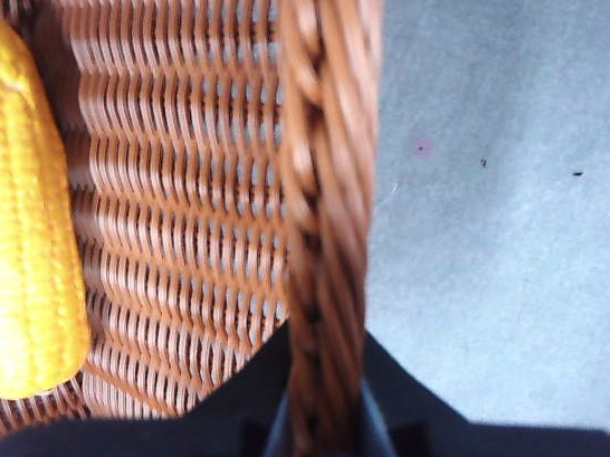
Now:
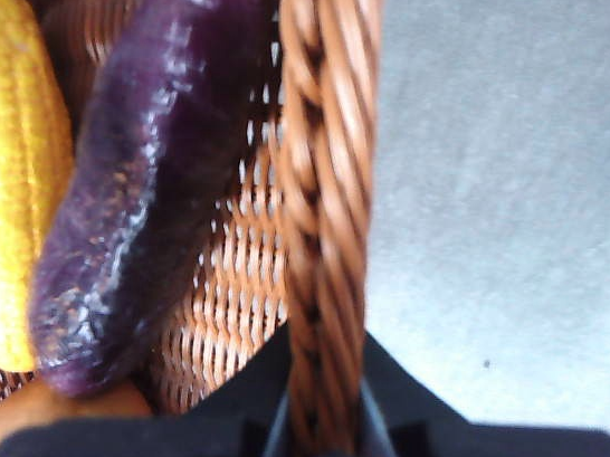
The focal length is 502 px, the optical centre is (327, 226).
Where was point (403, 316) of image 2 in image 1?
hidden
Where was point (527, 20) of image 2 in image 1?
out of view
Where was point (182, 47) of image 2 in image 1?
out of view
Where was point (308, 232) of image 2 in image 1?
moved
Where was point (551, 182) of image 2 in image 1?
hidden
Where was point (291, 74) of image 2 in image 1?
moved
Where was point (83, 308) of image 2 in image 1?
out of view
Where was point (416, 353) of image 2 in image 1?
hidden
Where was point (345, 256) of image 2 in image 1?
moved
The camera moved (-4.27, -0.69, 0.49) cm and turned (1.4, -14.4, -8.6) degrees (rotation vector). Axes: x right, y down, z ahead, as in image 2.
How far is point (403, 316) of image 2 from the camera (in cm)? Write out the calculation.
Match in image 1: hidden, so can't triangulate
Depth: about 32.3 cm
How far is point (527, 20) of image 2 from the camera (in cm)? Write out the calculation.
Match in image 1: out of view, so can't triangulate
Depth: about 27.5 cm
